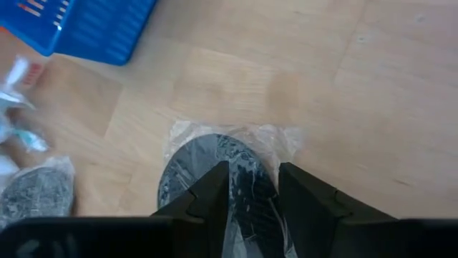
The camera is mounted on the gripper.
* **fingertip plane to the blue basket located at (89,29):** 3 centimeters.
* **in-plane offset from the gripper's centerline to the blue basket located at (89,29):** Left: 8 centimeters, up: 6 centimeters.
